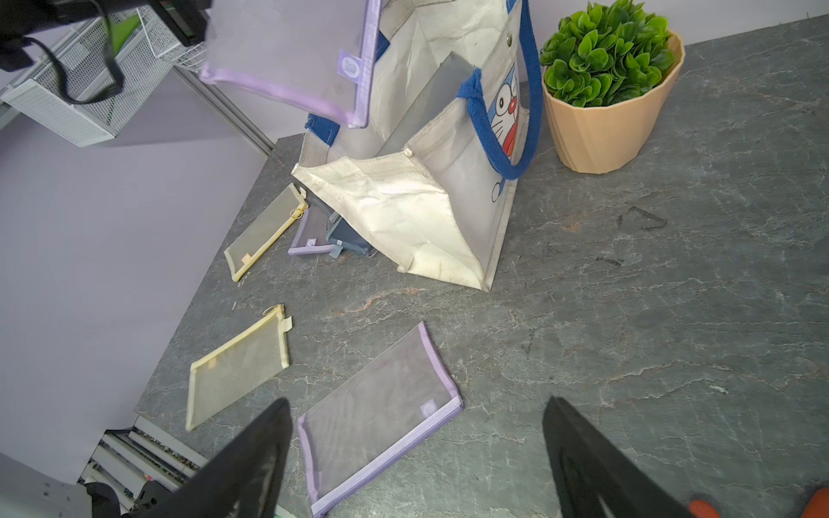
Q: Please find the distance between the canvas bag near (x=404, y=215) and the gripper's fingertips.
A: Roughly 10.3 in
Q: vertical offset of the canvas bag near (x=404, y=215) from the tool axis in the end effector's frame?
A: Down by 1.1 in
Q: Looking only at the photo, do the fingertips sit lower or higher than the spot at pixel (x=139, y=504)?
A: Higher
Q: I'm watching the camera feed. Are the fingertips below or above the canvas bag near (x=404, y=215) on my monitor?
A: Below
